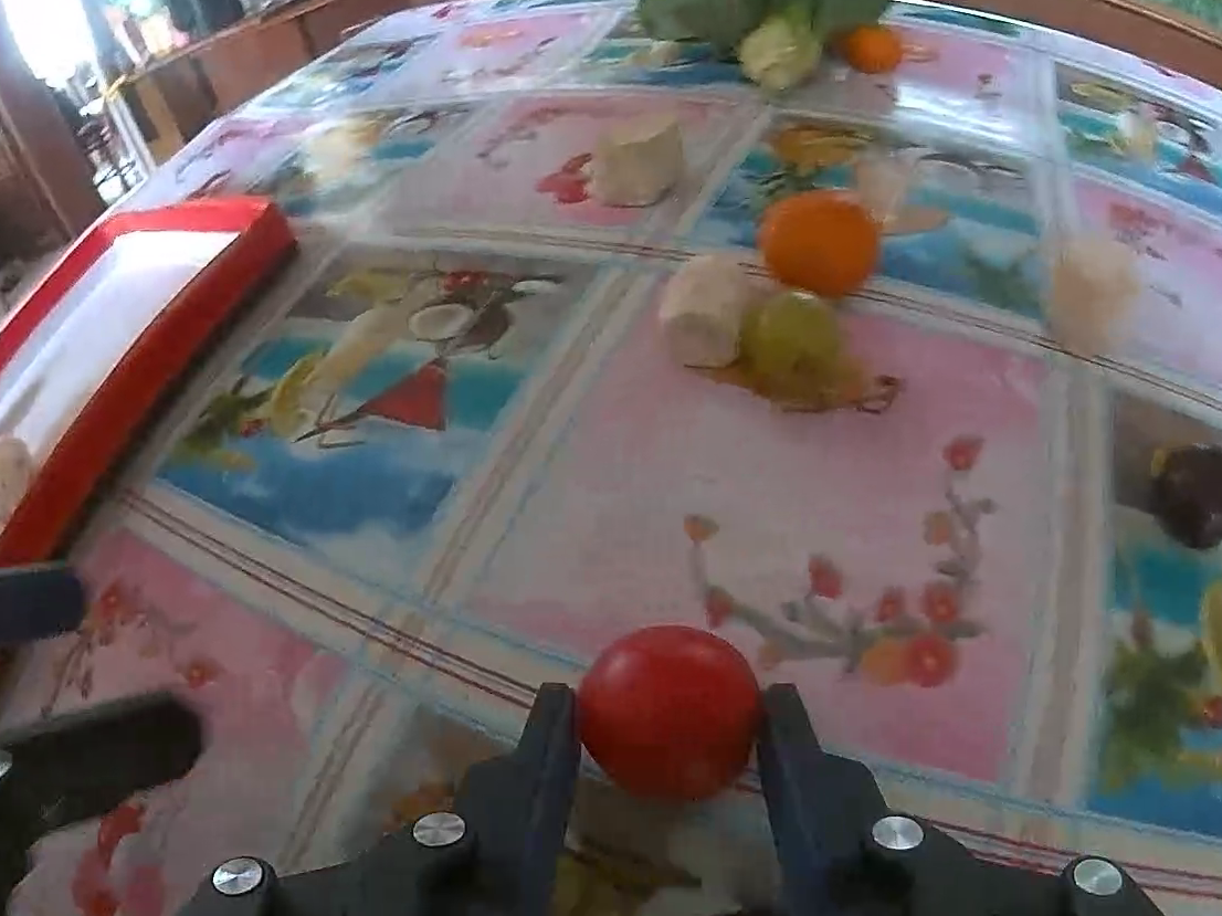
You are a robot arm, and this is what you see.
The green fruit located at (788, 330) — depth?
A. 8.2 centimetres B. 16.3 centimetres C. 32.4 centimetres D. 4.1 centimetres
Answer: B
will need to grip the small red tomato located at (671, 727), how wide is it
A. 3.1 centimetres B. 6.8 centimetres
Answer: A
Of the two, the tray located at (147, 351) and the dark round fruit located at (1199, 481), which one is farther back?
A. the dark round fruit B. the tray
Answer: B
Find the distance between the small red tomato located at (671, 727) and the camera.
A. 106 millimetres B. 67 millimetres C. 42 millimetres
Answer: A
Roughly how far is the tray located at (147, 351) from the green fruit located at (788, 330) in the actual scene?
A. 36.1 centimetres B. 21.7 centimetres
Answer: B
